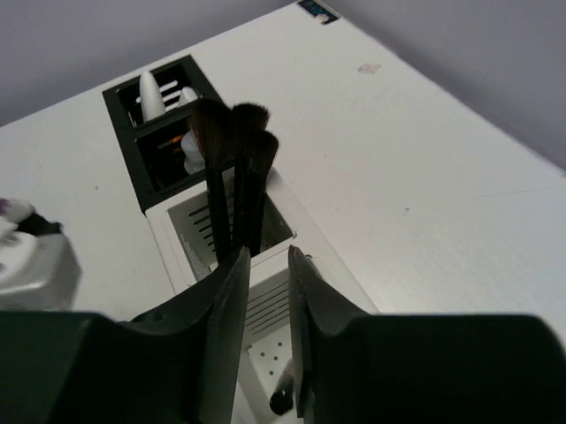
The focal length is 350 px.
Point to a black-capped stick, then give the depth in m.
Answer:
(281, 398), 0.194 m

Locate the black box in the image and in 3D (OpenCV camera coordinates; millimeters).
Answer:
(125, 106), at (-171, -120, 371)

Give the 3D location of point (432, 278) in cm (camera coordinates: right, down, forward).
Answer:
(14.8, 6.1, 34.1)

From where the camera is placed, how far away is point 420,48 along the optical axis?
0.514 m

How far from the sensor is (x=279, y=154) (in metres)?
0.462

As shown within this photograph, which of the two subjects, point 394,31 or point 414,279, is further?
point 394,31

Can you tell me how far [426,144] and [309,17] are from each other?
1.229 feet

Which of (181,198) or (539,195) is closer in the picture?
(181,198)

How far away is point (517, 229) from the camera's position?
357mm

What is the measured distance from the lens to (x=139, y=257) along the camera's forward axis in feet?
1.330

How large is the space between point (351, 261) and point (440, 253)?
0.300ft

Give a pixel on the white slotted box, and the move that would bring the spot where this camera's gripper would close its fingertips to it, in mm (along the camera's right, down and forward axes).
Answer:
(178, 239), offset (-70, 0, 103)

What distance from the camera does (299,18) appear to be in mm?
647

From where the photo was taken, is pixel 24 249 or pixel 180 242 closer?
pixel 24 249

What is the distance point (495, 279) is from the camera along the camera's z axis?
332 millimetres

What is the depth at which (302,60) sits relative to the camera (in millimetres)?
571

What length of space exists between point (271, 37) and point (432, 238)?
1.543 ft

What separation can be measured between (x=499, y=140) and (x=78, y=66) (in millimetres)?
698

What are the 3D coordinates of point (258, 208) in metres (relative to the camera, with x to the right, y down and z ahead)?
(-0.019, -0.006, 0.265)

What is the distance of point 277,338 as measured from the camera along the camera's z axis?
1.030ft
